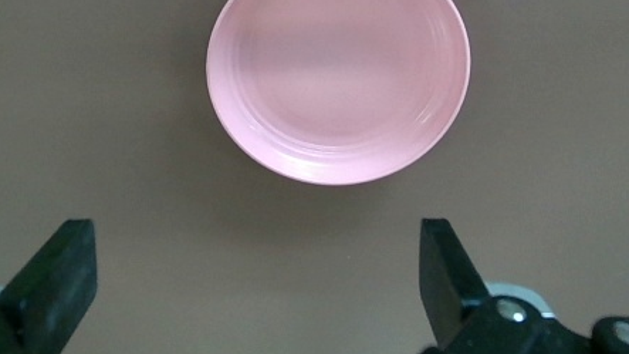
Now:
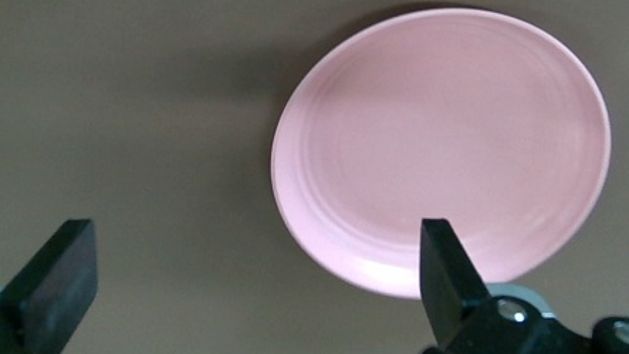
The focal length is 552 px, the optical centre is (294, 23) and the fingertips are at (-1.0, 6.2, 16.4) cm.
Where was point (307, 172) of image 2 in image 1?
[243, 93]
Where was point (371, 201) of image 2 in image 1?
[298, 112]
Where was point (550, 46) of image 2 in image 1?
out of view
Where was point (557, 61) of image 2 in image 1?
out of view
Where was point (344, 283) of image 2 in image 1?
[290, 180]
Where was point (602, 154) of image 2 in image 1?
[465, 54]
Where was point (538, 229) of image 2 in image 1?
[429, 122]
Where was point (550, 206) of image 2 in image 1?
[435, 102]
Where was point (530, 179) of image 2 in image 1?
[418, 83]
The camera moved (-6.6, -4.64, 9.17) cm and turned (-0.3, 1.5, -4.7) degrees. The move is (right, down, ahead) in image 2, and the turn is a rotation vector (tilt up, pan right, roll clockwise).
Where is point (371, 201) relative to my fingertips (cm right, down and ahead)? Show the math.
Match in image 1: (298, 112)
Lens distortion: small
With the camera's turn undone = (298, 112) rotated by (0.3, -1.5, 4.7) degrees = (276, 109)
Shift in x = 276 - 371 = -95 px
Pixels from centre = 276 - 294 = -18 px
Depth = (focal length * move right - pixels from centre * move ahead) / shift = (552 * (-6.6) - (-18) * 9.17) / (-95) = (-3643.2 - (-165.06)) / (-95) = -3478.14 / (-95) = 36.6 cm
Right of the camera = (x - centre x) * depth / focal length = (371 - 294) * 36.6 / 552 = 5.1 cm
Down from the camera = (y - centre y) * depth / focal length = (201 - 23) * 36.6 / 552 = 11.8 cm
Offset = (right, down, depth) - fingertips = (5.1, 11.8, 36.6) - (-1.0, 6.2, 16.4) = (6.1, 5.6, 20.2) cm
Between the fingers? no
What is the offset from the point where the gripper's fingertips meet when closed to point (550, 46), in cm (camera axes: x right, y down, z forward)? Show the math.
Match in image 1: out of view, so can't triangulate
Depth by eye: about 30.4 cm
Right of the camera = (x - centre x) * depth / focal length = (550 - 294) * 30.4 / 552 = 14.1 cm
Down from the camera = (y - centre y) * depth / focal length = (46 - 23) * 30.4 / 552 = 1.3 cm
Offset = (right, down, depth) - fingertips = (14.1, 1.3, 30.4) - (-1.0, 6.2, 16.4) = (15.1, -4.9, 14.0) cm
Between the fingers? no
